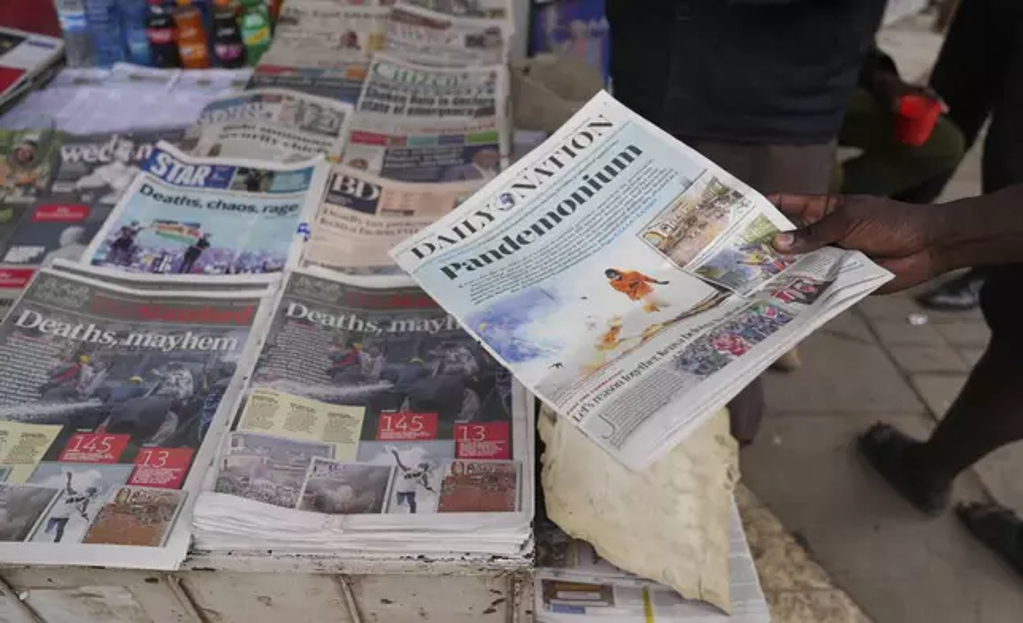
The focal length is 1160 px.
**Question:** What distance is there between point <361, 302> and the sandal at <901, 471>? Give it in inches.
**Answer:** 46.5 inches

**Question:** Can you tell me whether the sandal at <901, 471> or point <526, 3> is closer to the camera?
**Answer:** the sandal at <901, 471>

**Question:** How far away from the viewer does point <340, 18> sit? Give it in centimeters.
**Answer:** 282.5 centimeters

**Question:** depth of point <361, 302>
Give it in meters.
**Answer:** 1.973 meters

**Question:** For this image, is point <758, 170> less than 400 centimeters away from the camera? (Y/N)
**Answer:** Y

